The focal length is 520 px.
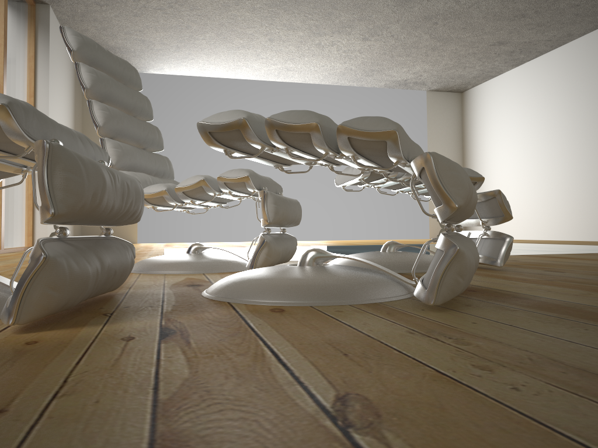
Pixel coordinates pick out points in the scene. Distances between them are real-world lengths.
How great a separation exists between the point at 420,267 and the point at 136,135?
1.31 meters

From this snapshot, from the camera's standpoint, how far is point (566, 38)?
6.25m

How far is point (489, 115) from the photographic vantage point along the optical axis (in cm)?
798

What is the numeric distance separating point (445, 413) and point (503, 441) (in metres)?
0.06

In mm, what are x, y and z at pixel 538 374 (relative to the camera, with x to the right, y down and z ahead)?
(252, 175, 544)

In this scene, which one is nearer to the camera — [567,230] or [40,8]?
[40,8]

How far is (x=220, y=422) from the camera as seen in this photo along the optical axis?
16.5 inches

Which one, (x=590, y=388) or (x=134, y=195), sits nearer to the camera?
(x=590, y=388)

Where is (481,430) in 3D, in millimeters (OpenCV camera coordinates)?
(140, 170, 396)

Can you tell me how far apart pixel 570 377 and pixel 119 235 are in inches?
287

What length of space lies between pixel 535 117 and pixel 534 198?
109 cm

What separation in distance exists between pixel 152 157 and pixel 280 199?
686mm

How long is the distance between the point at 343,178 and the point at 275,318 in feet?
4.46

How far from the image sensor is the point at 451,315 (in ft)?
3.04

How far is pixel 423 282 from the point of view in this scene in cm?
102

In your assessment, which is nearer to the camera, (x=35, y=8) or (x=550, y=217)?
(x=35, y=8)

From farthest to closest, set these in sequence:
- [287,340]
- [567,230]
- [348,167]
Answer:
1. [567,230]
2. [348,167]
3. [287,340]

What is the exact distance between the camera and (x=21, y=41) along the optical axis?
4.74 metres

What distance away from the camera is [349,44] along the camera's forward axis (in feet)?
20.9

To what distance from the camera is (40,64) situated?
5145mm

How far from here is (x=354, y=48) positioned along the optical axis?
651 centimetres

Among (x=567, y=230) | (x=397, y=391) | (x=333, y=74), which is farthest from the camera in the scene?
(x=333, y=74)

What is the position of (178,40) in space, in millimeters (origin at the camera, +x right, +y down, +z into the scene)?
(-1436, -2012, 6193)
